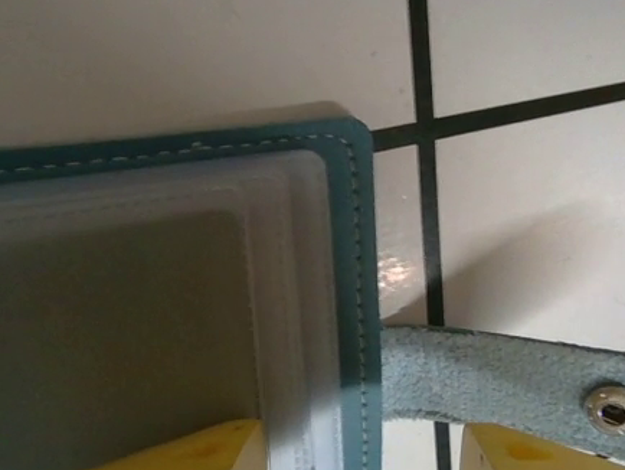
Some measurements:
> From where this photo was taken, how far away is the card holder at (113, 325)? Roughly is fine.
~0.09 m
> Find which of the spot at pixel (294, 98) and the spot at pixel (392, 414) lies farther from the camera.
the spot at pixel (392, 414)
> Distance from camera to the spot at pixel (549, 248): does it exceed 0.2 m? Return a boolean.
false
> What's the distance from my viewpoint to the spot at pixel (439, 81)? Roughly is fine.
~0.10 m
> Depth of the spot at pixel (318, 88) from the viewer? Roughly is fine.
~0.09 m
